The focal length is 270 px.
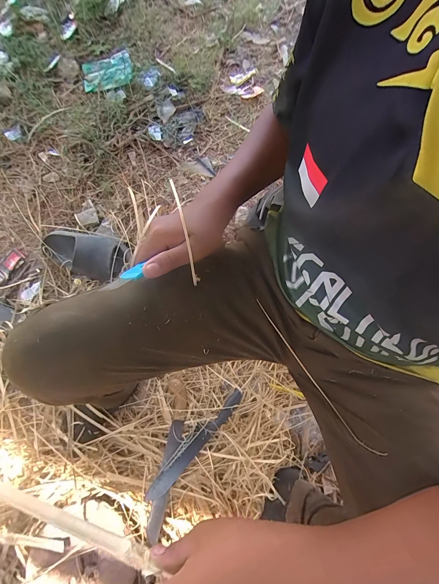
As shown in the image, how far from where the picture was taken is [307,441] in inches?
26.46

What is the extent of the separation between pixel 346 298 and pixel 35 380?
1.100 ft

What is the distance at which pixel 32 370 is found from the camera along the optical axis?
276 millimetres

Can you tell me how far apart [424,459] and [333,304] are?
204 millimetres

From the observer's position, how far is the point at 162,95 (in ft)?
2.84

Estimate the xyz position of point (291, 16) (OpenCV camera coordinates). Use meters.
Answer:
(0.246, -0.938, 0.921)

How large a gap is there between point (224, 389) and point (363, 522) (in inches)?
18.38

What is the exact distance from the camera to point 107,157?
0.81 meters

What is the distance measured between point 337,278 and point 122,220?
68.0cm

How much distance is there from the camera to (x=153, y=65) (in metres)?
0.89

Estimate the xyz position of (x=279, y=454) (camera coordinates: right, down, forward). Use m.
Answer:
(0.145, 0.395, 0.656)

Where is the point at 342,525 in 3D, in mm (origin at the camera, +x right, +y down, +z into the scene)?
(117, 221, 256)

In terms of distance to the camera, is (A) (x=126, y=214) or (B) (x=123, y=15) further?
(B) (x=123, y=15)

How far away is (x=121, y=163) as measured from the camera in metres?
0.82

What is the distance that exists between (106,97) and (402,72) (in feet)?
3.02

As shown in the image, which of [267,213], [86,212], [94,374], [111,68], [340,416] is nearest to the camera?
[94,374]

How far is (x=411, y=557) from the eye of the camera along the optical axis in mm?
235

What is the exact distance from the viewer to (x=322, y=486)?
2.143 feet

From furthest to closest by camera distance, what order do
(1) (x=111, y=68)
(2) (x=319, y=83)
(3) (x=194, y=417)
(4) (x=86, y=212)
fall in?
(1) (x=111, y=68), (4) (x=86, y=212), (3) (x=194, y=417), (2) (x=319, y=83)

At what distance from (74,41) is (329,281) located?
3.795ft

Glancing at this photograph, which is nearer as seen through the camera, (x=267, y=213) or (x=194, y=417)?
(x=267, y=213)

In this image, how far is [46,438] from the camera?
63.5cm

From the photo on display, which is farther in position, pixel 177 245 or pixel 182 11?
pixel 182 11
